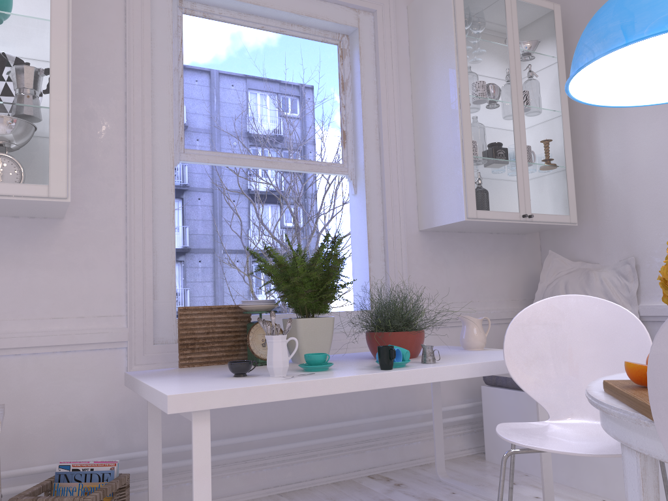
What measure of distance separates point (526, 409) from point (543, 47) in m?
2.00

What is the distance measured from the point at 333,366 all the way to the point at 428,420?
1266 mm

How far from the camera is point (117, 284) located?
2449 millimetres

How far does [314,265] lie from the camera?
2.18 m

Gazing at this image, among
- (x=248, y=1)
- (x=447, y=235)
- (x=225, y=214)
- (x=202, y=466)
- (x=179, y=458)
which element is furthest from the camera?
(x=225, y=214)

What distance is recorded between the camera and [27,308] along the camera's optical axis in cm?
228

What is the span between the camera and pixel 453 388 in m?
3.23

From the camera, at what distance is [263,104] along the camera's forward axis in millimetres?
3019

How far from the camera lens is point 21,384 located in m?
2.25

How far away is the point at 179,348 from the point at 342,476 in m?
1.09

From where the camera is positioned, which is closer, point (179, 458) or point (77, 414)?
point (77, 414)

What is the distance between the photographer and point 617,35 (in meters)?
1.37

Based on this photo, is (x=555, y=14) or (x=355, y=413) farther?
(x=555, y=14)

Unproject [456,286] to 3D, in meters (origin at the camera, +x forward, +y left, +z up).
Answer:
(3.31, -0.70, -0.21)

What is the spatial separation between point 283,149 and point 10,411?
1.72 m

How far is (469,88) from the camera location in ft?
9.78

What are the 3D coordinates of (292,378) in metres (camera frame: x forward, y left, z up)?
(1.78, 0.13, -0.39)

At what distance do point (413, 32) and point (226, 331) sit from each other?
6.70ft

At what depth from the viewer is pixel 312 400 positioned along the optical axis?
282 cm

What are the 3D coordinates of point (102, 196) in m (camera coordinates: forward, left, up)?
(2.46, 0.98, 0.23)

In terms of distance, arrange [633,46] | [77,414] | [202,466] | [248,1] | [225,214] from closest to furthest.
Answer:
[202,466] → [633,46] → [77,414] → [248,1] → [225,214]

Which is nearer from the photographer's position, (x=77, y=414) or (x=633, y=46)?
(x=633, y=46)

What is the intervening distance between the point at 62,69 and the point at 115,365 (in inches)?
46.5
